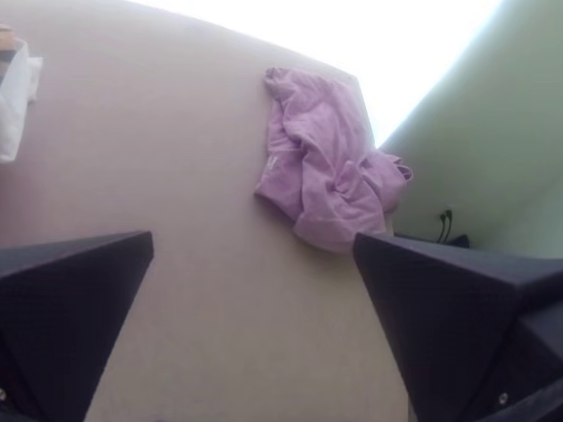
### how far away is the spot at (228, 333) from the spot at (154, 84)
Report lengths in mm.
305 mm

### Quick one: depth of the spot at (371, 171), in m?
0.388 m

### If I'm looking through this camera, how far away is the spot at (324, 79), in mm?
476 mm

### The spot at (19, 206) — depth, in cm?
23.0 cm

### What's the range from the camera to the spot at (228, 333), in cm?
26.7 cm

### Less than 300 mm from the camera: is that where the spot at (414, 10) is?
nope

